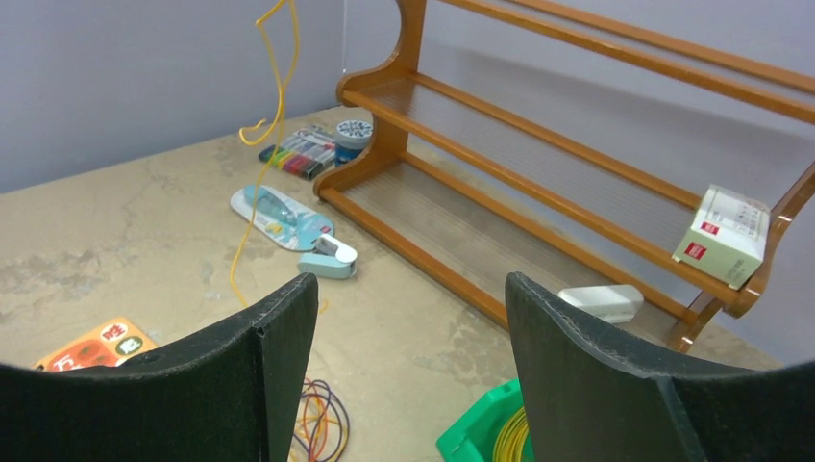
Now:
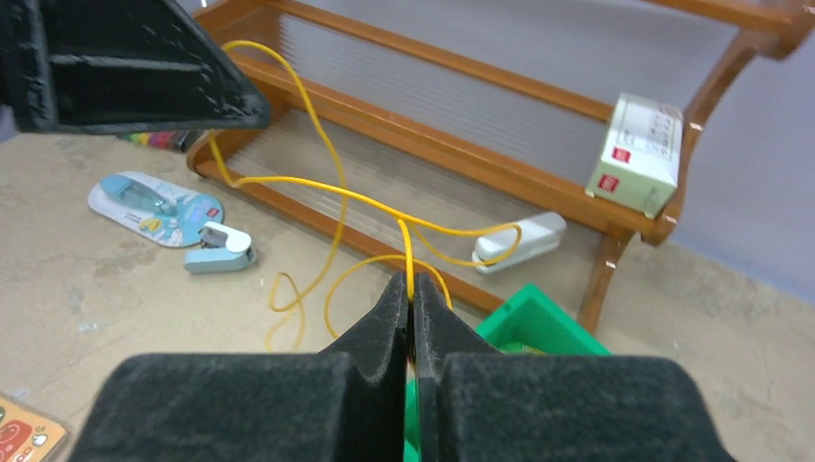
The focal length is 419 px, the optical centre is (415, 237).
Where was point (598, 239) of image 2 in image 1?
[672, 323]
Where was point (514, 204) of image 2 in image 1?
[591, 276]
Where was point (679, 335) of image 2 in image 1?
hidden
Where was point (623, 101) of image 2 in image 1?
[712, 190]
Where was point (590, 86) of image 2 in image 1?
[680, 179]
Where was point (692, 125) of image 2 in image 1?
[780, 217]
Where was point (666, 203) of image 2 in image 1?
[750, 277]
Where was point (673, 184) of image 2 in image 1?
[759, 259]
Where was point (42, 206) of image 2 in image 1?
[196, 198]
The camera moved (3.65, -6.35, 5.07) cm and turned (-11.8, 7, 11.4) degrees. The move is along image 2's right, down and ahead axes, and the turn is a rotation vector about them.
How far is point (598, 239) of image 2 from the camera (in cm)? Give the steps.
In image 1: (672, 323)
Lens distortion: small
Corrected for the turn = (672, 323) rotated by (11.8, -7, -11.4) degrees = (607, 190)
Shift in y = 190 - 239 = -49 px
Pixels from centre = 190 - 237 = -47 px
Depth = (focal length * move down - pixels from centre * move ahead) / shift = (419 * (-6.35) - (-47) * 5.07) / (-49) = (-2660.65 - (-238.29)) / (-49) = -2422.36 / (-49) = 49.4 cm
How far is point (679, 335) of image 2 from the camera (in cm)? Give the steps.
In image 1: hidden, so can't triangulate
Depth by eye ~ 43.3 cm
